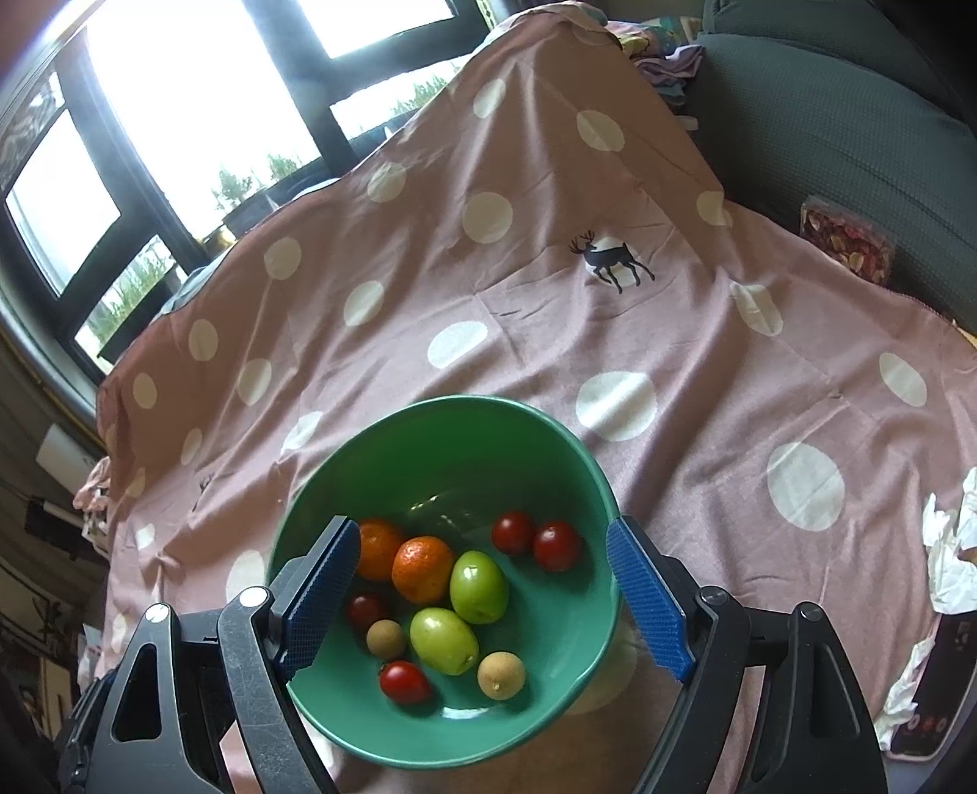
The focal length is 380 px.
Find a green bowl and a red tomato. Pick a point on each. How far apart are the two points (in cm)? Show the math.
Green bowl: at (443, 467), depth ≈ 25.5 cm
Red tomato: at (557, 544), depth ≈ 20.2 cm
Difference across the image ≈ 7.9 cm
Depth difference = 25.5 − 20.2 = 5.3 cm
Distance = √(difference across the image² + depth difference²) = √(7.9² + 5.3²) = 9.5 cm
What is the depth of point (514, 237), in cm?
42.2
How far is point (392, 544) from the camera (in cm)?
23.2
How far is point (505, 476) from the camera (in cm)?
24.2
